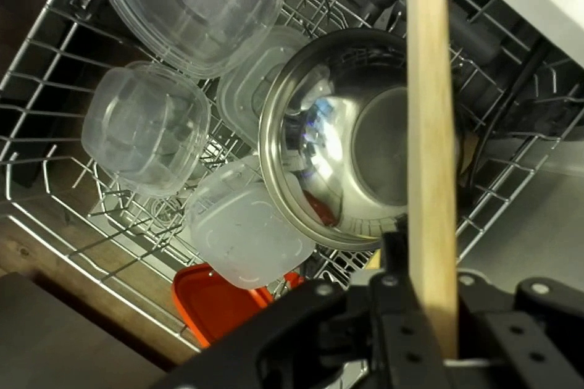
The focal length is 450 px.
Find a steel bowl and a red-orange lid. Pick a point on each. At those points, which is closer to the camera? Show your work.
Steel bowl: pixel (334, 115), depth ≈ 51.4 cm
Red-orange lid: pixel (215, 304), depth ≈ 63.0 cm
Depths: 51.4 < 63.0
Closer to the camera: steel bowl
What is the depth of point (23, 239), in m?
1.262
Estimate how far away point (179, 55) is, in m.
0.529
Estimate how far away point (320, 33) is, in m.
0.621
